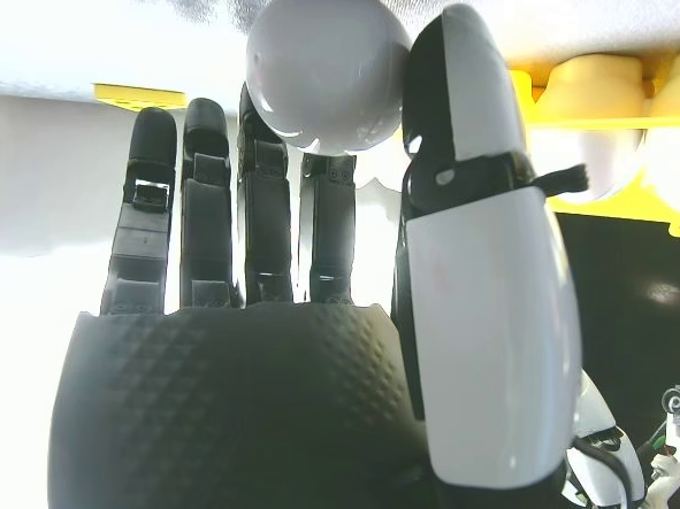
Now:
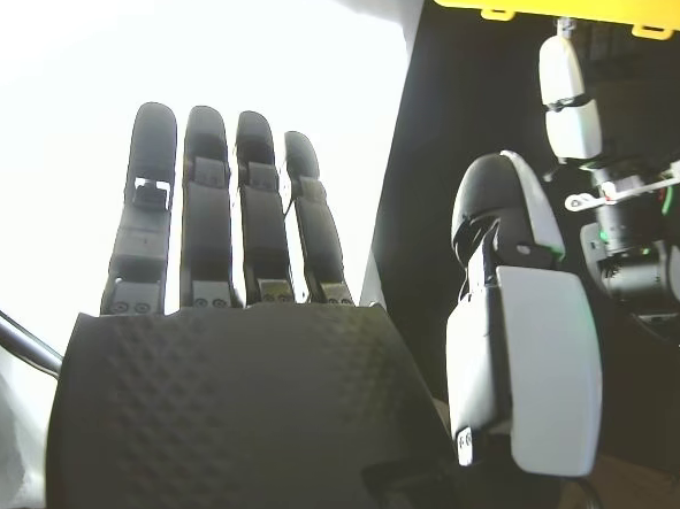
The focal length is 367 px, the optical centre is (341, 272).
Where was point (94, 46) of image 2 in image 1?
[46, 320]
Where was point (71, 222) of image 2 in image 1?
[33, 489]
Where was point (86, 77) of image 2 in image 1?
[40, 350]
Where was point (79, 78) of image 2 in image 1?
[32, 353]
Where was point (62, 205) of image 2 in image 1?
[22, 475]
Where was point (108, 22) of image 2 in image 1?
[59, 294]
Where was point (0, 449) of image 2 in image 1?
out of view
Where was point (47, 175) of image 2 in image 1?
[3, 451]
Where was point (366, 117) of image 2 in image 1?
[360, 299]
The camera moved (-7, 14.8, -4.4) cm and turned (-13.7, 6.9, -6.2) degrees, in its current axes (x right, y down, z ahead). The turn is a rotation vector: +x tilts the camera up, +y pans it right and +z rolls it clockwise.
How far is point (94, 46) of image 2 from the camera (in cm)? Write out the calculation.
Same point in image 1: (46, 320)
Lens distortion: too large to triangulate
Depth ≈ 32.0 cm
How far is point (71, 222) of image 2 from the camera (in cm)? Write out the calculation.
Same point in image 1: (33, 489)
Lens distortion: too large to triangulate
Depth ≈ 37.6 cm
